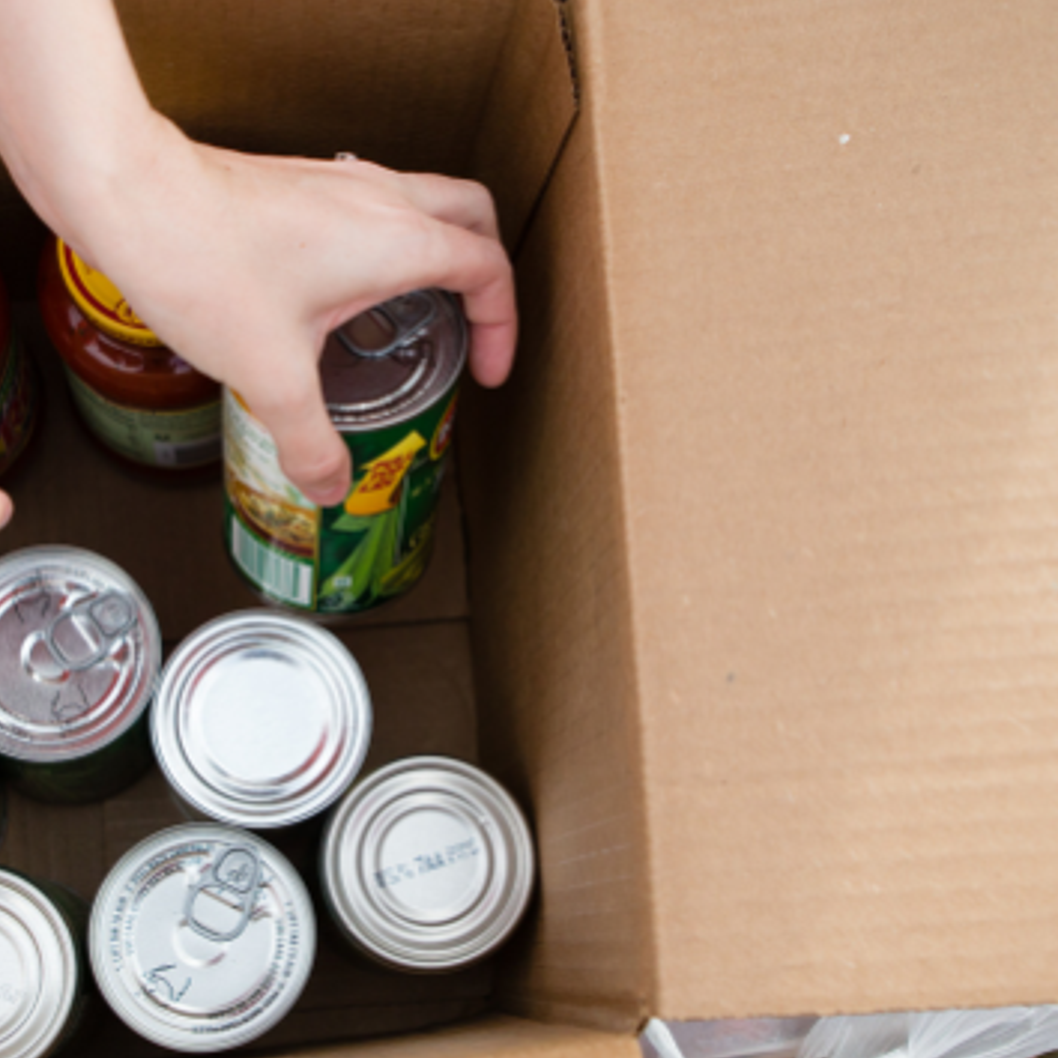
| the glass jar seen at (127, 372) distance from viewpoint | 24.4 inches |
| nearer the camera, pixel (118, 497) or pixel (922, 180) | Pixel (922, 180) |
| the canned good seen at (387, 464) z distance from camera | 22.4 inches |
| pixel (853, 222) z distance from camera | 19.7 inches |
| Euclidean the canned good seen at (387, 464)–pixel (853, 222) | 6.5 inches |
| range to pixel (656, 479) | 19.5 inches |
